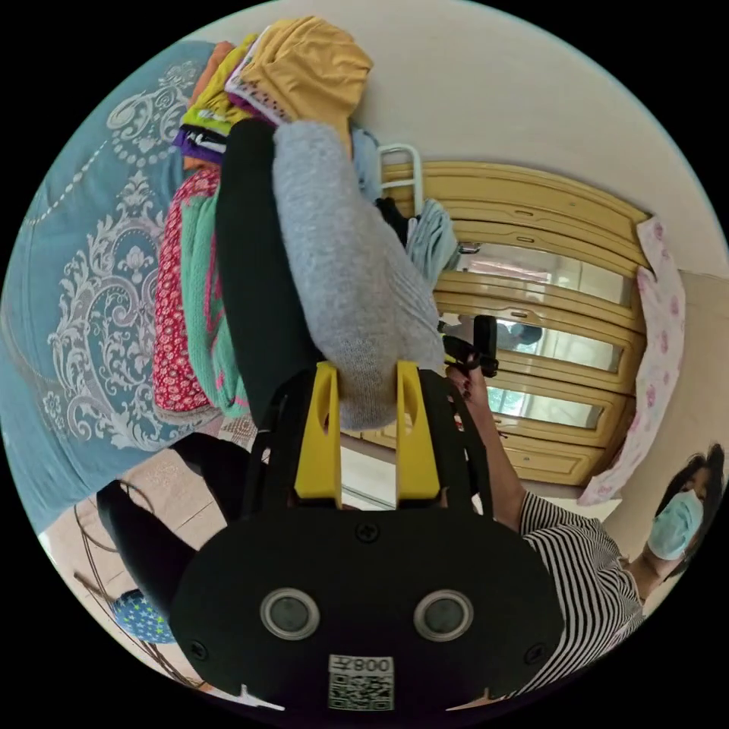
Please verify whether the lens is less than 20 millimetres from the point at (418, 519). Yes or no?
No

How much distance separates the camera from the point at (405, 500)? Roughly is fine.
The point at (405, 500) sits about 63 millimetres away.

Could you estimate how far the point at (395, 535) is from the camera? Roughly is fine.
Close to 46 millimetres.

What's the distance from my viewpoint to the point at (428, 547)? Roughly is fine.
I'd say 43 millimetres.

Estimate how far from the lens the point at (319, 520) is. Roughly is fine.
The depth is 49 millimetres.

